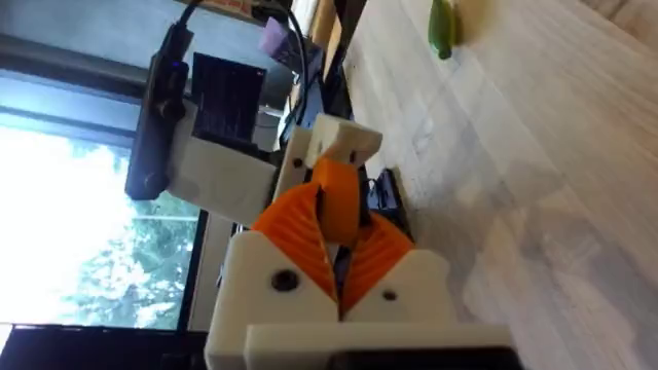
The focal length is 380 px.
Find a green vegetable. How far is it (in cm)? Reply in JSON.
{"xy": [442, 34], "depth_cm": 43.1}
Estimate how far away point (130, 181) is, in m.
0.317
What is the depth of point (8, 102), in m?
2.813
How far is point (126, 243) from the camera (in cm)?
304.9
